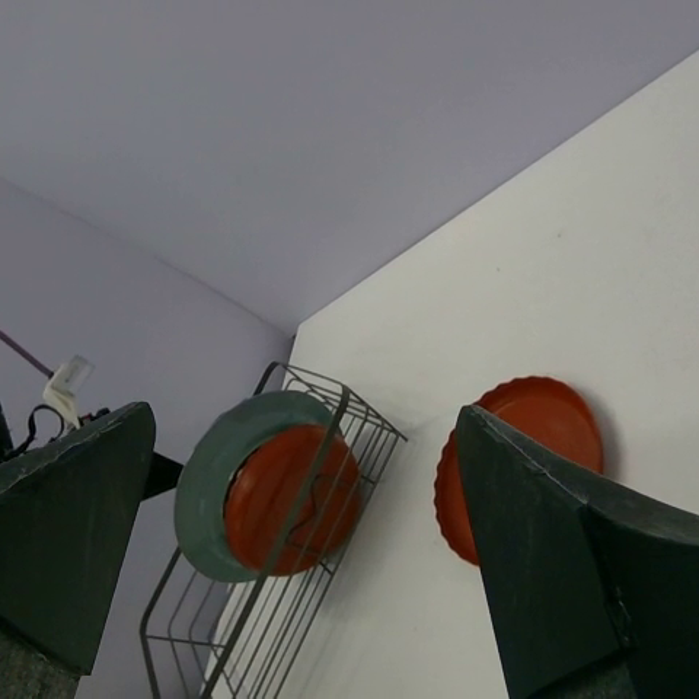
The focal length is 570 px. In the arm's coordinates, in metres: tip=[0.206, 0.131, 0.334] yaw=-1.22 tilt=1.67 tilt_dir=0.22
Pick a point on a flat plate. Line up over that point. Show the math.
Flat plate: at (551, 417)
Where the gripper would land: right of the image
Offset right in the image ≈ -0.095 m
Offset up in the image ≈ 0.237 m
Image right, in the arm's axes = (cos(yaw), sin(yaw)) = (cos(-1.22), sin(-1.22)) = (0.344, -0.939)
Image up, in the arm's axes = (-sin(yaw), cos(yaw)) = (0.939, 0.344)
Move = offset right · image right + offset up · image up = -0.095 · (0.344, -0.939) + 0.237 · (0.939, 0.344) = (0.190, 0.171) m
New position = tip + move = (0.206, 0.131) + (0.190, 0.171) = (0.396, 0.302) m
Length of the move = √(0.190² + 0.171²) = 0.256 m
Lined up already (within 0.02 m)? 0.256 ≥ 0.02, so no
